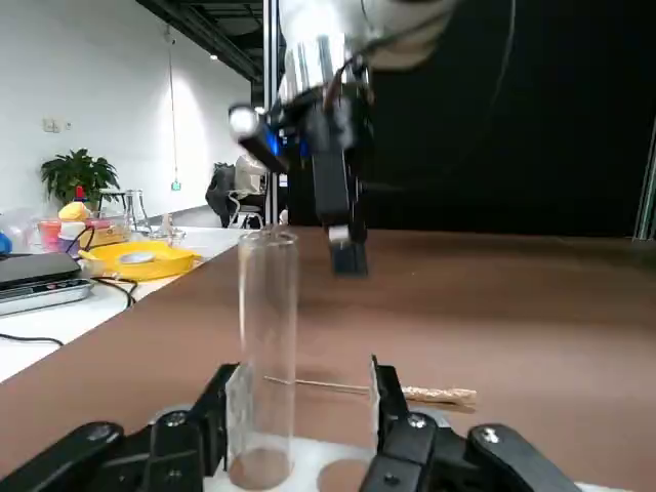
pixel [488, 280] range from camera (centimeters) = 73.4
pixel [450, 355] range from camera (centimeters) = 43.9
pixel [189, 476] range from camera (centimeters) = 7.8
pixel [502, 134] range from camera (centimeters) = 119.0
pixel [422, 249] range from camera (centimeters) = 100.0
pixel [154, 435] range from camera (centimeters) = 10.0
